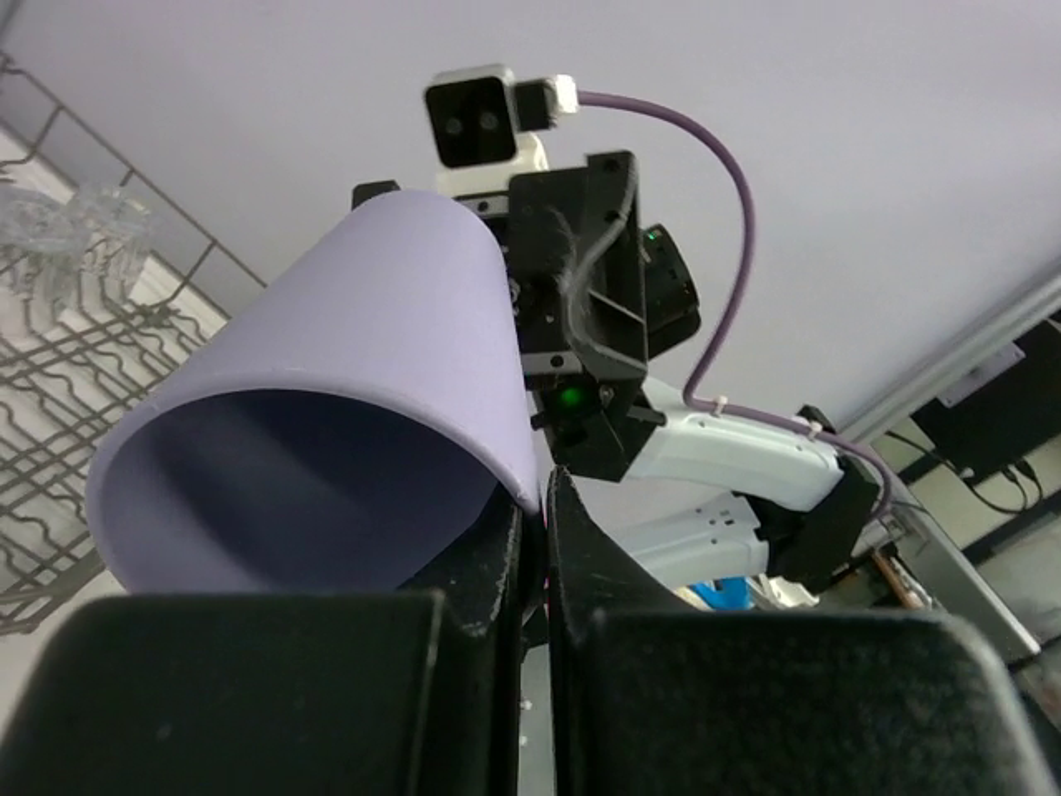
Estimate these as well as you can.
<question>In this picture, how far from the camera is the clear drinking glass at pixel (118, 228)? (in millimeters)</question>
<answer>558</answer>
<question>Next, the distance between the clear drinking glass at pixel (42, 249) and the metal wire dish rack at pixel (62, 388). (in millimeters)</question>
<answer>111</answer>
